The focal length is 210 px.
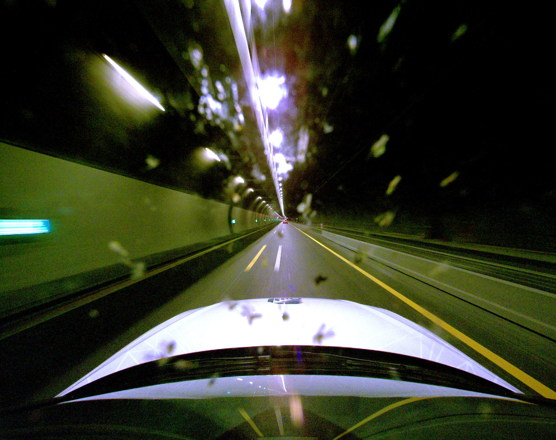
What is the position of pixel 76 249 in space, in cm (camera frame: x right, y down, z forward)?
(-572, 84, 577)

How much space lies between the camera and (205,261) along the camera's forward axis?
7.66m

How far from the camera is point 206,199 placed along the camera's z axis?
1532cm

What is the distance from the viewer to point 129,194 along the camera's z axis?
7.86 m

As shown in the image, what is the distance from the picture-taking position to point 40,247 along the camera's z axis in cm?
497

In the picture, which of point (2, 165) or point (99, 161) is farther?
point (99, 161)

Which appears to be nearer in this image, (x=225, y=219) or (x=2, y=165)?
(x=2, y=165)

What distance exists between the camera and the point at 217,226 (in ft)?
60.0

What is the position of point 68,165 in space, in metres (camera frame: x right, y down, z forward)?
(-5.68, -1.40, 5.54)

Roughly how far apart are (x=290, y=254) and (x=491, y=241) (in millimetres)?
10700

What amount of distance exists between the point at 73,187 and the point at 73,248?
166 cm

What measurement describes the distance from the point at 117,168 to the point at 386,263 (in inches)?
372

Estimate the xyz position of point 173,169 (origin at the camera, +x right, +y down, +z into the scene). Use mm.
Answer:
(-5221, -2318, 9997)

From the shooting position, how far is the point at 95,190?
6.46 m

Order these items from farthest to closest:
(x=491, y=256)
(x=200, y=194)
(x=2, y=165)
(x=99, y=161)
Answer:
(x=200, y=194) → (x=491, y=256) → (x=99, y=161) → (x=2, y=165)

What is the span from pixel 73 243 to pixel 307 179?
99.8ft

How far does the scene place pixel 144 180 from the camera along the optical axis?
27.9 ft

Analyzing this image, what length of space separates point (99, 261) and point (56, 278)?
1.29 meters

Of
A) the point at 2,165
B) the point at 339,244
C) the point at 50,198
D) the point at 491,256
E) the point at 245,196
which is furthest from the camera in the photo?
the point at 245,196

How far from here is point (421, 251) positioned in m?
9.58

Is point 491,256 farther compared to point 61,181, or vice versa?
point 491,256

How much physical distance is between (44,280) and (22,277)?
43cm

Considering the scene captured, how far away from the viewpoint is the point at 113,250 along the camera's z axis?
6.98 metres
